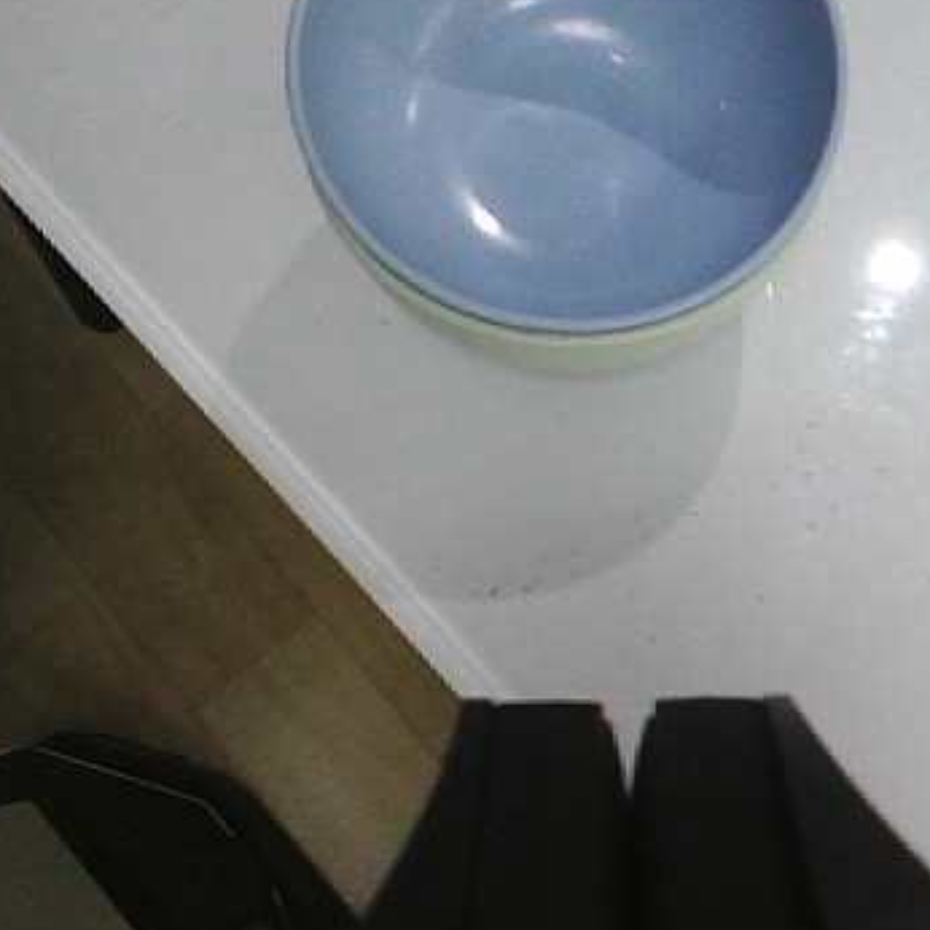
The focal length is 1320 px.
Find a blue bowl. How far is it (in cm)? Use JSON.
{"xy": [563, 79], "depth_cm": 37.6}
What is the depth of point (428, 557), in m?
0.349
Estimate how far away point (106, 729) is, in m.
1.072
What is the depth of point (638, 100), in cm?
37.6
